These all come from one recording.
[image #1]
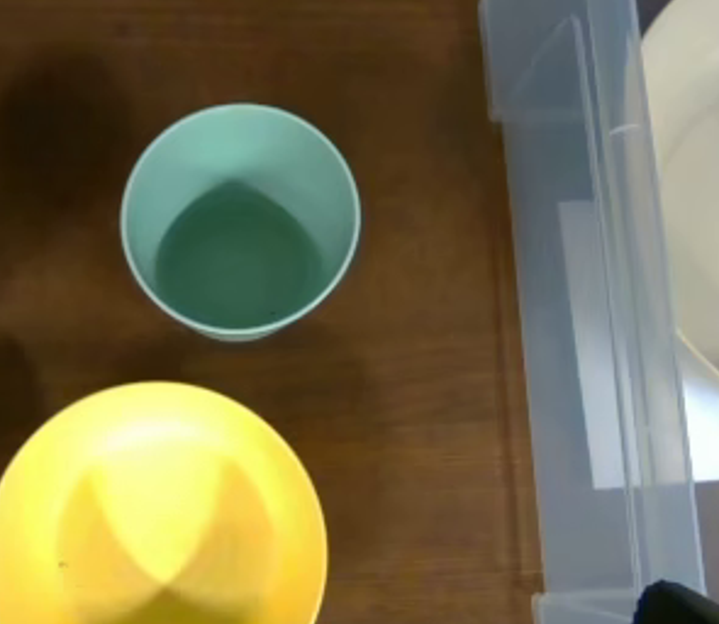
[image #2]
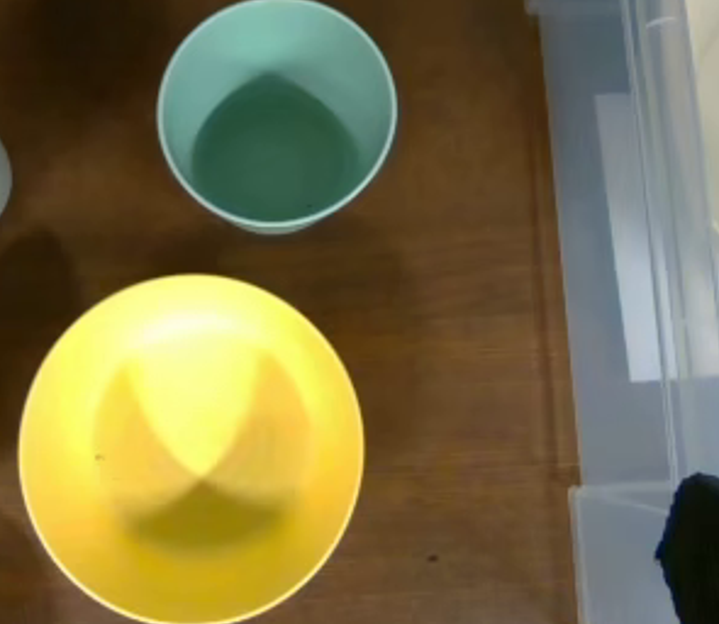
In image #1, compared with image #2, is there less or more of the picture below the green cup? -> less
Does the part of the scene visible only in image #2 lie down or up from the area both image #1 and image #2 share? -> down
